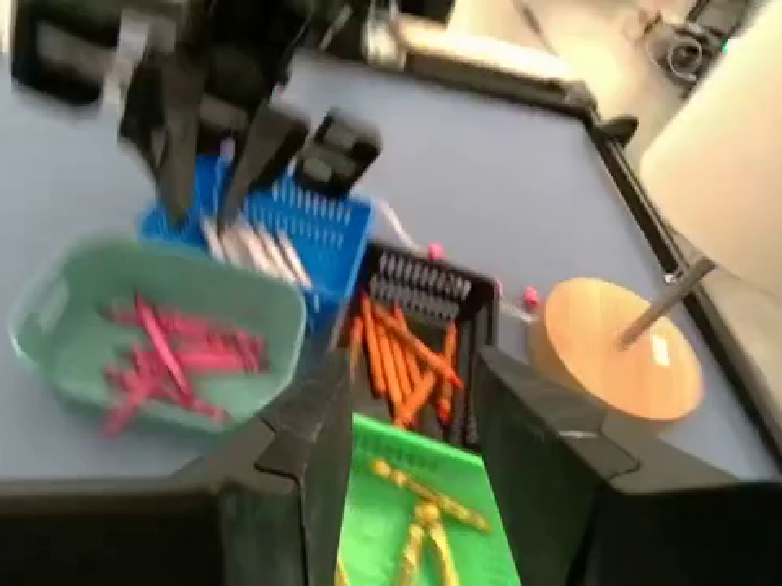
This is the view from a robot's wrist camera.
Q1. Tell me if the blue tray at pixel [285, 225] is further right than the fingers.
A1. No.

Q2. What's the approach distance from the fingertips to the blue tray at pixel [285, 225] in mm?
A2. 356

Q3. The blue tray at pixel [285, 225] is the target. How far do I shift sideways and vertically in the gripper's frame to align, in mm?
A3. left by 79, down by 52

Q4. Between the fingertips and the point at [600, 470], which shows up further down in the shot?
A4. The point at [600, 470].

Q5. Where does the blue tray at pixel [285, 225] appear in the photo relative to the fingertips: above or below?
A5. Above.

